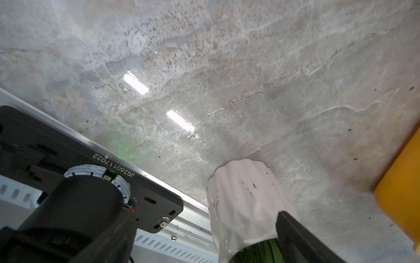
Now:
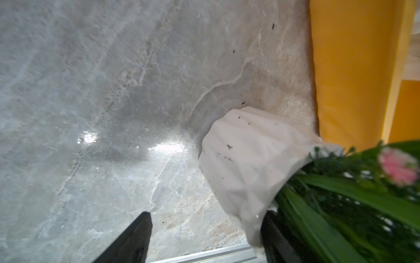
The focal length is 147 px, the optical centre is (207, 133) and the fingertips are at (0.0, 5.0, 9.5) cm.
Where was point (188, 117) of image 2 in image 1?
[312, 116]
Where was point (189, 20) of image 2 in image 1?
[370, 52]
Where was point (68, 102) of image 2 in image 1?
[266, 60]
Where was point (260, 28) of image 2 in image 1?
[403, 85]
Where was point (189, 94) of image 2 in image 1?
[327, 101]
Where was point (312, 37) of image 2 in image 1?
out of view
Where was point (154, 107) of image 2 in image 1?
[303, 95]
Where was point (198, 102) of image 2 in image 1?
[326, 110]
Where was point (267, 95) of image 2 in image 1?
[366, 135]
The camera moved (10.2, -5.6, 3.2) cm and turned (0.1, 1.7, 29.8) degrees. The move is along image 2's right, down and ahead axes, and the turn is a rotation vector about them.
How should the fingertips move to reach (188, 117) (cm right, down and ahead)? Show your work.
In image 1: (312, 116)
Lens distortion: small
With the camera's turn undone = (312, 116) rotated by (-0.1, -1.7, -29.8) degrees = (284, 69)
Parallax in x = 284 − 188 = 96 px
Pixels from centre = 284 − 207 = 77 px
Depth = (focal length × move right − pixels from centre × move ahead) ÷ parallax = (147 × 10.2 − 77 × 3.2) ÷ 96 = (1499.4 − 246.4) ÷ 96 = 1253 ÷ 96 = 13.1 cm
Right of the camera = (x − centre x) × depth ÷ focal length = (188 − 207) × 13.1 ÷ 147 = -1.7 cm
Down from the camera = (y − centre y) × depth ÷ focal length = (117 − 133) × 13.1 ÷ 147 = -1.4 cm
From the fingertips = (right, down, depth) − fingertips = (-1.7, -1.4, 13.1) − (0.0, 5.0, 9.5) = (-1.7, -6.4, 3.6) cm
Between the fingers? no
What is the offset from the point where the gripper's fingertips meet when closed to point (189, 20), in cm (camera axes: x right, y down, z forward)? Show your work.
In image 1: (370, 52)
Lens distortion: small
With the camera's turn undone = (370, 52) rotated by (-0.1, -1.7, -29.8) degrees = (301, -13)
Parallax in x = 301 − 189 = 112 px
Pixels from centre = 301 − 207 = 94 px
Depth = (focal length × move right − pixels from centre × move ahead) ÷ parallax = (147 × 10.2 − 94 × 3.2) ÷ 112 = (1499.4 − 300.8) ÷ 112 = 1198.6 ÷ 112 = 10.7 cm
Right of the camera ≈ -1.2 cm
Down from the camera ≈ -7.7 cm
From the fingertips = (right, down, depth) − fingertips = (-1.2, -7.7, 10.7) − (0.0, 5.0, 9.5) = (-1.2, -12.7, 1.2) cm
Between the fingers? no
